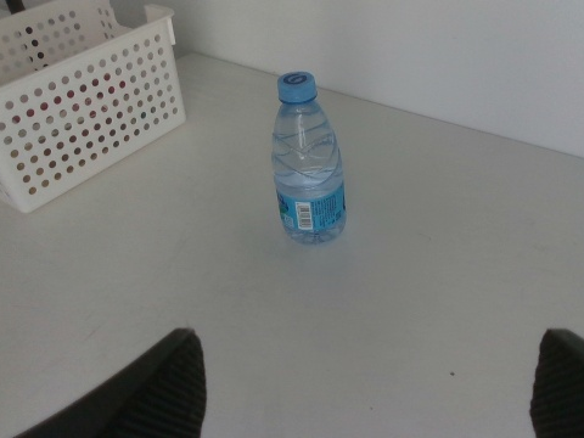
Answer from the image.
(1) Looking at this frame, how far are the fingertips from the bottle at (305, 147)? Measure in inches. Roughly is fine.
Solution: 15
